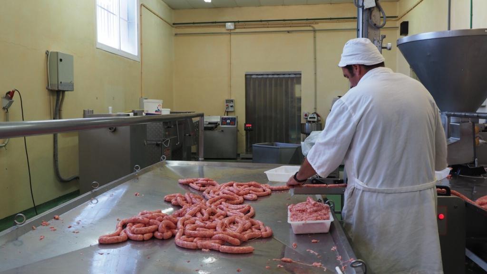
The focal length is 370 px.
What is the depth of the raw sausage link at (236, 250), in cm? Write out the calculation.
Edge pixels: (218, 249), (254, 250)
Physical size ≈ 13.0 cm
Size in pixels = √((254 − 218)² + (250 − 249)²) = 36 px
Distance from the camera = focal length × physical size ÷ size in pixels = 370 × 13.0 ÷ 36 = 133.6 cm
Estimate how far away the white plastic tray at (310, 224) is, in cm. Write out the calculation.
Edge pixels: (287, 214), (333, 219)
Physical size ≈ 19.4 cm
Size in pixels = √((333 − 287)² + (219 − 214)²) = 46 px
Distance from the camera = focal length × physical size ÷ size in pixels = 370 × 19.4 ÷ 46 = 156.0 cm
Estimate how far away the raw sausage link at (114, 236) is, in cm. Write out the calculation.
Edge pixels: (99, 243), (126, 234)
Physical size ≈ 11.4 cm
Size in pixels = √((126 − 99)² + (243 − 234)²) = 28 px
Distance from the camera = focal length × physical size ÷ size in pixels = 370 × 11.4 ÷ 28 = 150.6 cm
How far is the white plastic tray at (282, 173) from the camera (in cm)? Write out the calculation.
Edge pixels: (264, 171), (296, 171)
Physical size ≈ 22.1 cm
Size in pixels = 296 − 264 = 32 px
Distance from the camera = focal length × physical size ÷ size in pixels = 370 × 22.1 ÷ 32 = 255.5 cm
